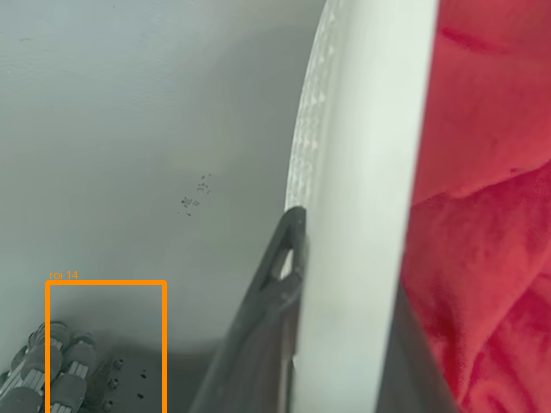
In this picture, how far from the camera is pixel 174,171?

36.5 centimeters

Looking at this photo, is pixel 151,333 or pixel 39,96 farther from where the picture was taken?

pixel 151,333

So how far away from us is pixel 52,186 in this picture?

34.8 centimeters

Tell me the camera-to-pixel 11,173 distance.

34.0 centimeters

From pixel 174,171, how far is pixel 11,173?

11.1 centimeters

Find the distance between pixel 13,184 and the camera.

34.2 centimeters

